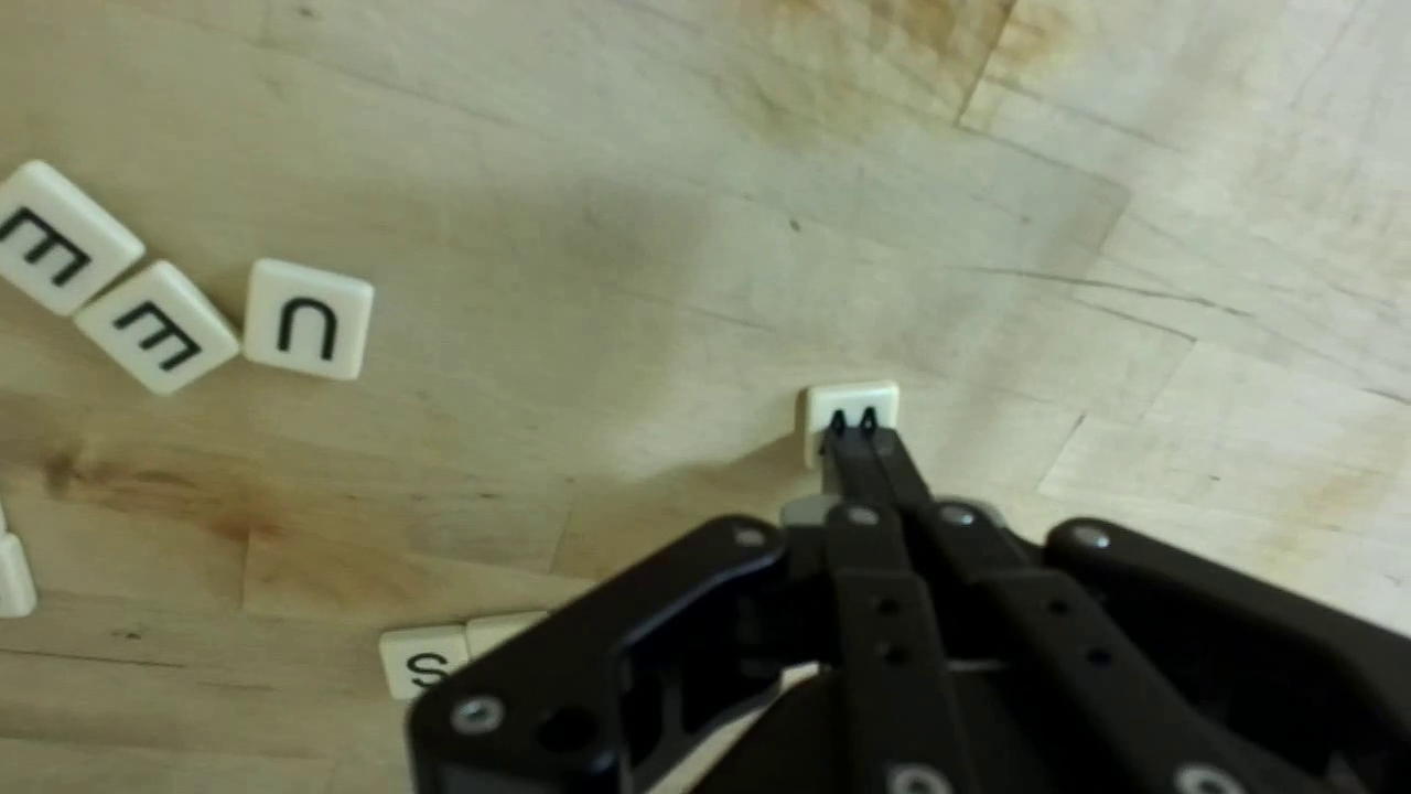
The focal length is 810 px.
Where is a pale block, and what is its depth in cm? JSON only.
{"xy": [311, 304], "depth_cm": 13.7}
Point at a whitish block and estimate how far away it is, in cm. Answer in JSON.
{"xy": [154, 323], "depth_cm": 13.4}
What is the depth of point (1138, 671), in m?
0.085
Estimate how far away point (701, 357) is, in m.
0.159
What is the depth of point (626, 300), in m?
0.150
